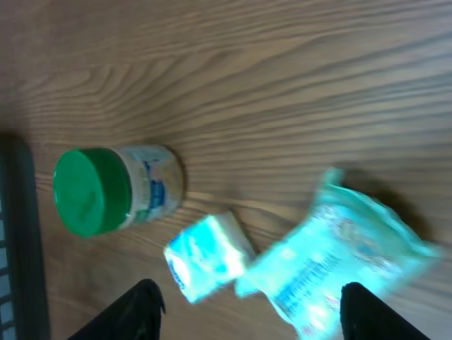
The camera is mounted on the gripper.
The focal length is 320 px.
Camera distance of the green-lidded jar at (118, 184)?
1) 793 mm
2) 126 mm
3) 430 mm
4) 233 mm
4) 233 mm
Teleop here, how wide is the green-lidded jar at (118, 184) so I can set the jaws?
1) 37 mm
2) 168 mm
3) 101 mm
4) 61 mm
4) 61 mm
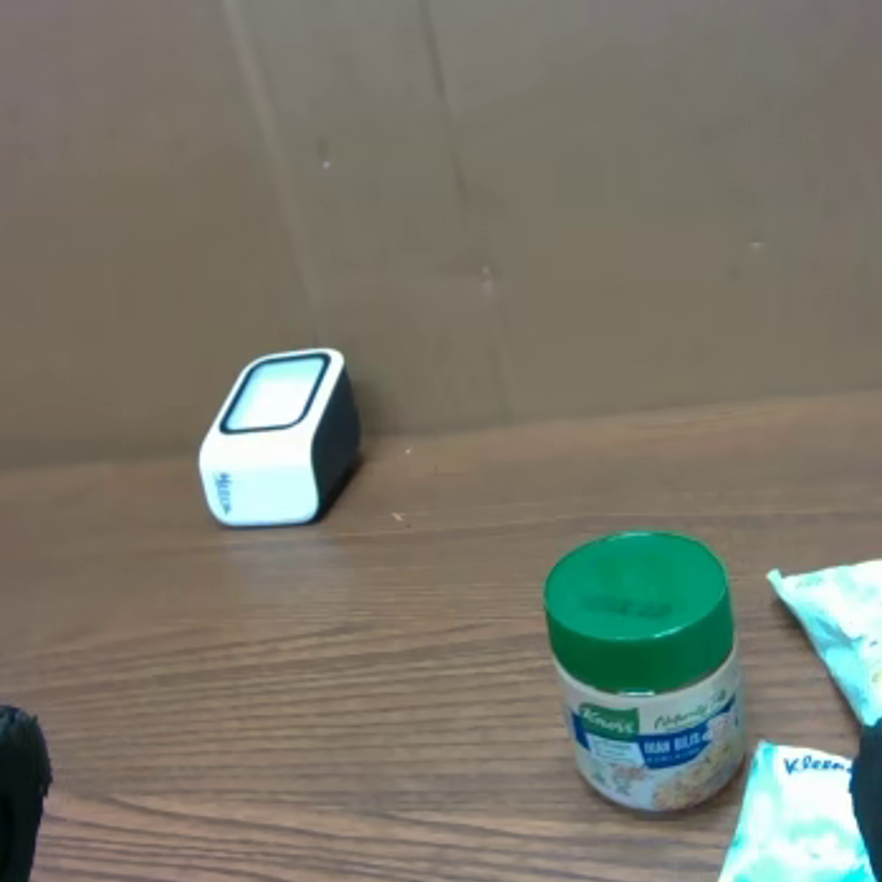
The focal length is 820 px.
Camera distance of the green-lidded jar at (635, 590)?
1) 2085 mm
2) 286 mm
3) 1075 mm
4) 555 mm
2) 286 mm
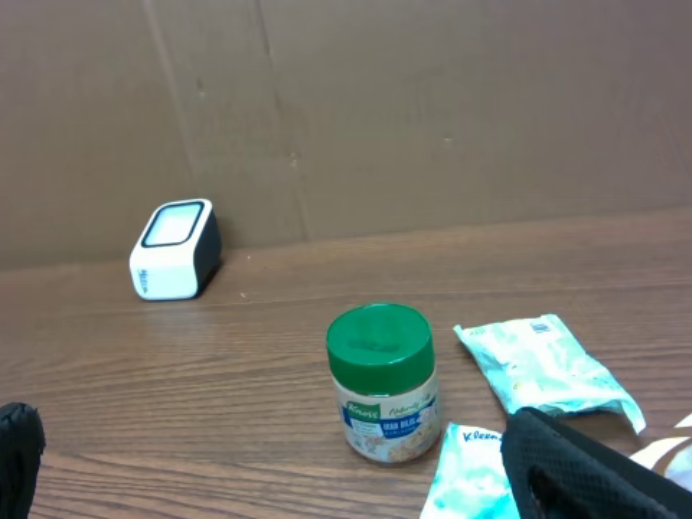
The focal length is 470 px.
Camera distance of the teal packet at (541, 372)?
1) 307 mm
2) 90 mm
3) 204 mm
4) 135 mm
1) 307 mm
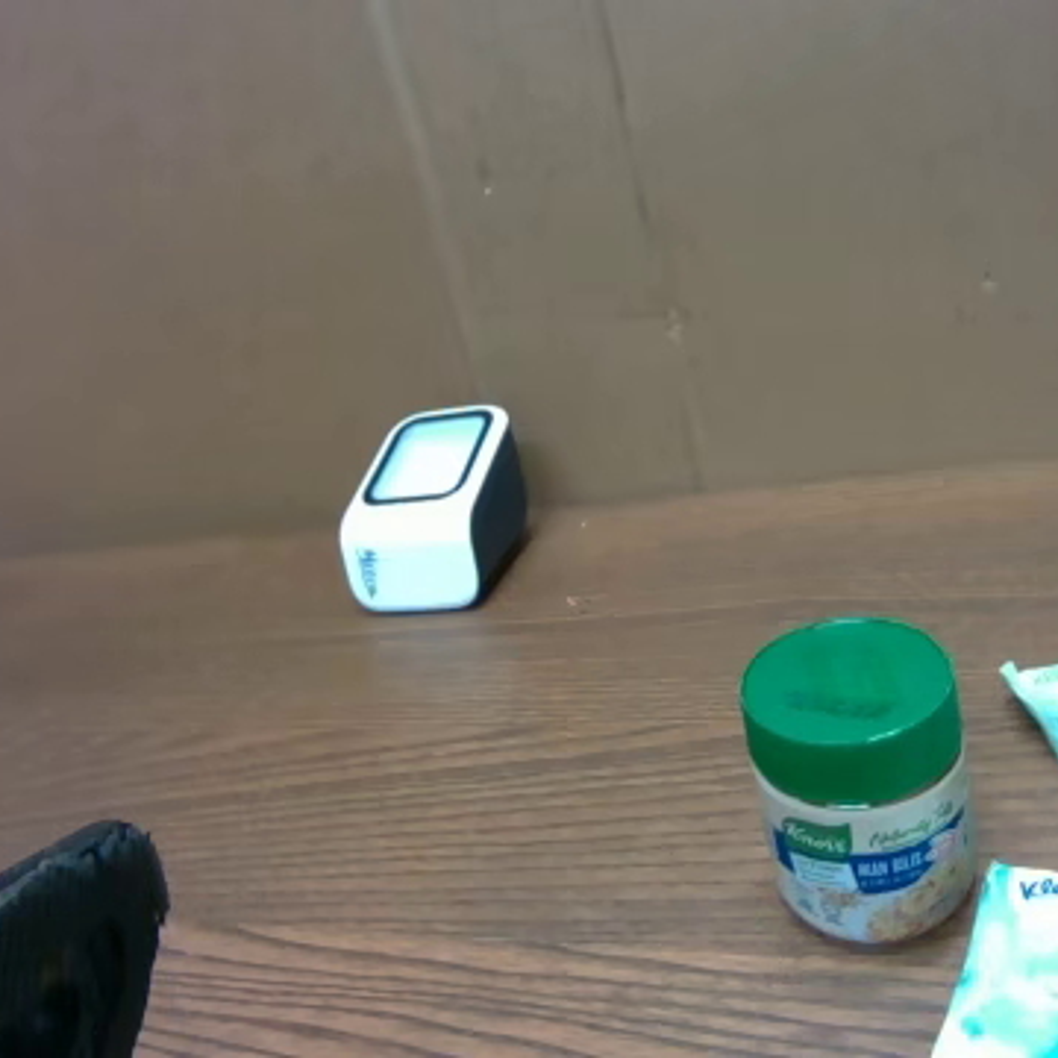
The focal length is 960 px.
Camera distance of the green-lidded jar at (847, 686)?
1) 174 mm
2) 286 mm
2) 286 mm
